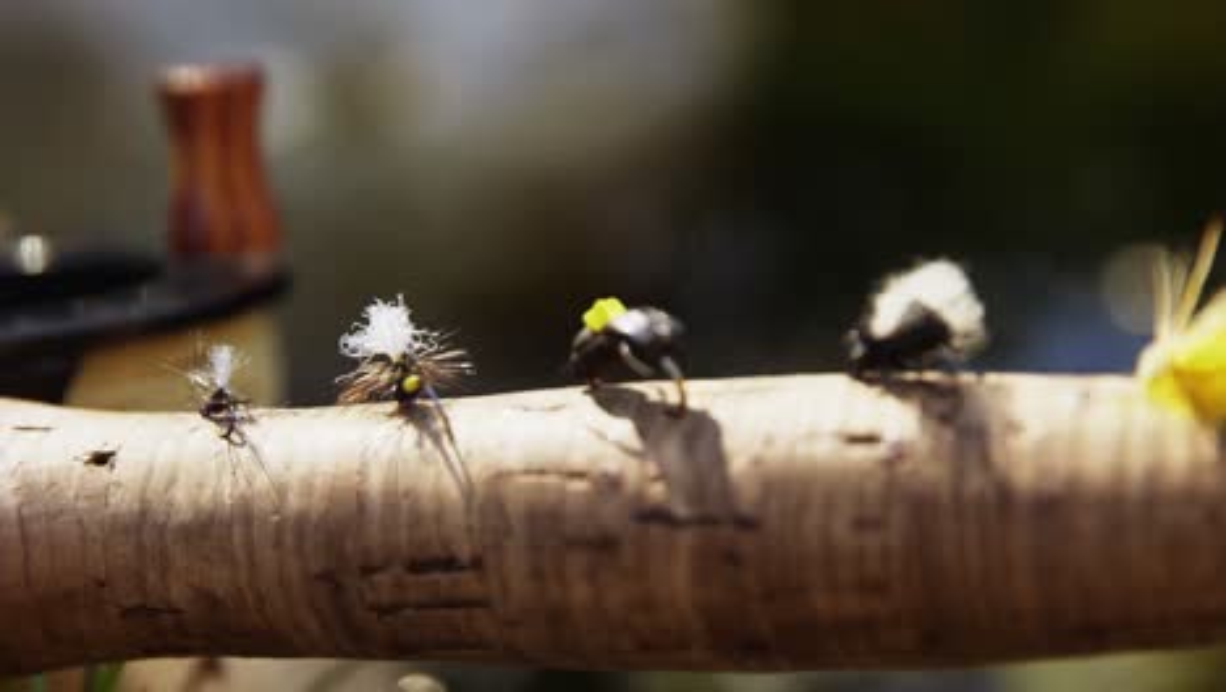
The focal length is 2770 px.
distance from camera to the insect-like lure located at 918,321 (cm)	26
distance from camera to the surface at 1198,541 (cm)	24
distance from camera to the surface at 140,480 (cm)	28
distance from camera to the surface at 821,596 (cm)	26
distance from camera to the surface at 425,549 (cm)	27
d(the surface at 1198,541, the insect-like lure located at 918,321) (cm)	3
